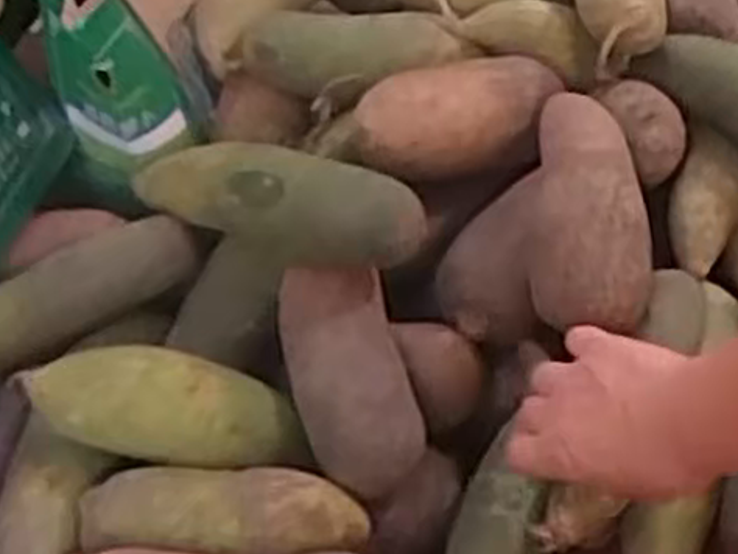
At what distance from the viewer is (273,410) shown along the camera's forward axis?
67.7 centimetres

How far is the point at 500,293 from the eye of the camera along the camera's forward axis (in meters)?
0.69

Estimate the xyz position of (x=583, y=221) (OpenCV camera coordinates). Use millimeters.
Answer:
(119, -31, 661)

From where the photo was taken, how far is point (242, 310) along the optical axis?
758 mm

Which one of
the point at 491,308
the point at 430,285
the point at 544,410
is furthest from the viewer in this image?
the point at 430,285

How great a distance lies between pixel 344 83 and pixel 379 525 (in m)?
0.28

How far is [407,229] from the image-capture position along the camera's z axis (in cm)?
67.3

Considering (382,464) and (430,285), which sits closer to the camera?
(382,464)

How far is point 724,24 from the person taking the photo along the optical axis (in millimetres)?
861

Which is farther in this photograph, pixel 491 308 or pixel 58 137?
pixel 58 137

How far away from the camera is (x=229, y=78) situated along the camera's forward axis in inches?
31.57

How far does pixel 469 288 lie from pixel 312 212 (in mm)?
106

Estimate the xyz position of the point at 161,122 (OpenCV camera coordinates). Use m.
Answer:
(-0.130, -0.099, 0.779)

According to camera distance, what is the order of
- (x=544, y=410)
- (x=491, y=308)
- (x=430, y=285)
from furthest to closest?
1. (x=430, y=285)
2. (x=491, y=308)
3. (x=544, y=410)

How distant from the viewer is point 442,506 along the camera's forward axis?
69.5cm

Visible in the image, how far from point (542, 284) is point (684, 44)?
0.22 m

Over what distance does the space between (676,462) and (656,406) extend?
0.03 m

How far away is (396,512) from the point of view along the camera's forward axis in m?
0.68

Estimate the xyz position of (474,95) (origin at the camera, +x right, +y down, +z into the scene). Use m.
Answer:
(0.065, -0.112, 0.735)

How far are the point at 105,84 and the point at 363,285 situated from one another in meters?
0.20

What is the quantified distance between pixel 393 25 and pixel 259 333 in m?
0.24

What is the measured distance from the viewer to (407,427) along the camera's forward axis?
0.66m
